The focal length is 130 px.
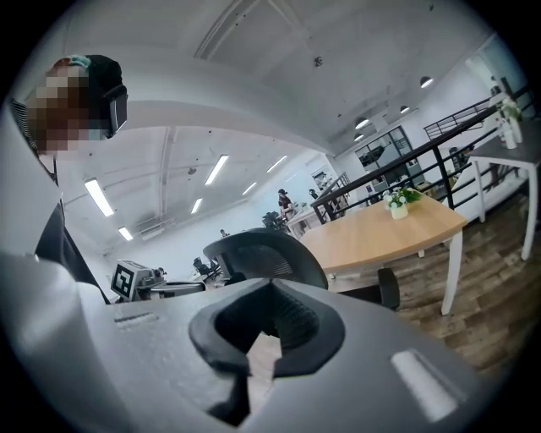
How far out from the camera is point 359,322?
2.54 inches
